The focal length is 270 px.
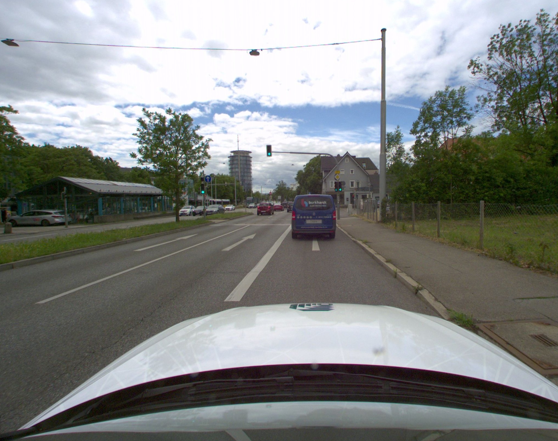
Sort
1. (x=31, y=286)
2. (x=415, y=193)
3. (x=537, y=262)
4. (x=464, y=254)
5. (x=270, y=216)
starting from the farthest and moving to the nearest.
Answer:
(x=270, y=216)
(x=415, y=193)
(x=464, y=254)
(x=31, y=286)
(x=537, y=262)

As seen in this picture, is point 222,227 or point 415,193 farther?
point 222,227

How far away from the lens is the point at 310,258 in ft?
24.1

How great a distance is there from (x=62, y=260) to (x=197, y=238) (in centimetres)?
488

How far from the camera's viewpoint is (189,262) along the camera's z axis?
7.28 m

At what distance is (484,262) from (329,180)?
52586mm

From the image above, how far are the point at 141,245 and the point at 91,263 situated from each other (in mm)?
3152

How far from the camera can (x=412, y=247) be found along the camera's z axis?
768 centimetres

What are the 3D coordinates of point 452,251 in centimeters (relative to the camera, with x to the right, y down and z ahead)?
(464, 82, 664)

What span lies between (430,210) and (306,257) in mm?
11098

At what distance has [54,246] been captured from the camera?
8.94m

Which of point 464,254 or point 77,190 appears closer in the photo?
point 464,254

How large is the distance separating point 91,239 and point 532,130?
29.0 m

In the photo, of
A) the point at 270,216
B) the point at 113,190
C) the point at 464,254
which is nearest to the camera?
the point at 464,254

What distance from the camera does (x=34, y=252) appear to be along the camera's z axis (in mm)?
8217

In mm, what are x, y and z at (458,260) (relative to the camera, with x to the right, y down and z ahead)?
(4151, 922, 5756)

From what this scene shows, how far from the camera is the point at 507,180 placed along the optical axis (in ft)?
44.9

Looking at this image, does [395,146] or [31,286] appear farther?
[395,146]

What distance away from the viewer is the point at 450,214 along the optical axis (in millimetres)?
14362

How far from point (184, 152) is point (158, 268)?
14.6 m

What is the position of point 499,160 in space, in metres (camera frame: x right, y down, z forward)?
(12.53, -3.31, 13.52)

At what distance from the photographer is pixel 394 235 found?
10326mm

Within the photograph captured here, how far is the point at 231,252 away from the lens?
27.7 ft
